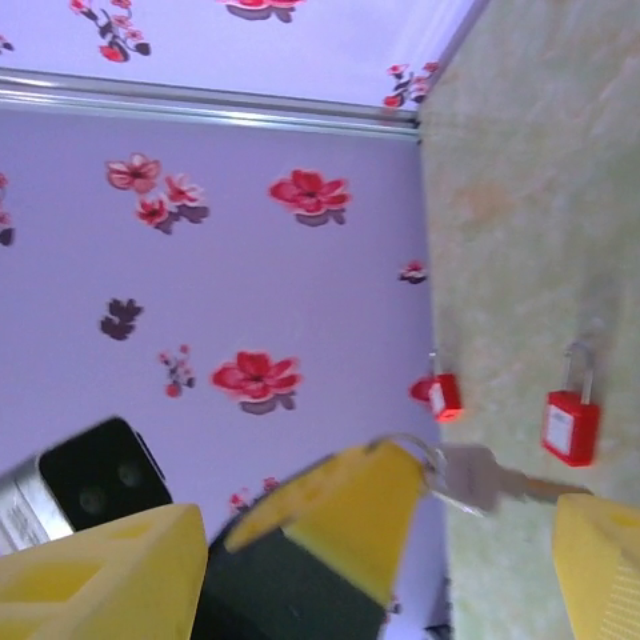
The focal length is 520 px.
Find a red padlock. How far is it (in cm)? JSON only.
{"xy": [571, 419], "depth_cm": 37.0}
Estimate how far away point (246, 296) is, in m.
0.716
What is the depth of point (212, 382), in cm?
68.9
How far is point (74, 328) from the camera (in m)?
0.656
